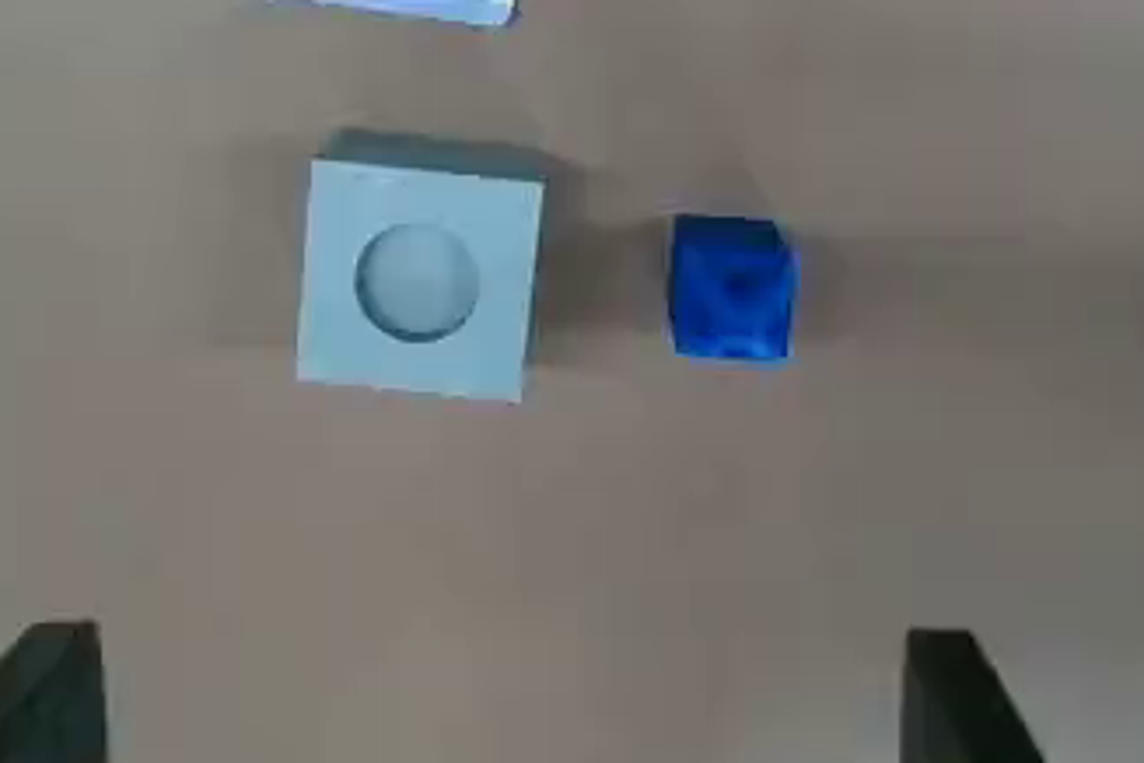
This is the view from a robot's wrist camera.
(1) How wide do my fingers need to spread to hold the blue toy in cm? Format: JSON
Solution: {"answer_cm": 5.5}
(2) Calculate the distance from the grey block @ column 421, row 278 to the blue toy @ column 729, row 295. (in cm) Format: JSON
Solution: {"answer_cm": 12.2}
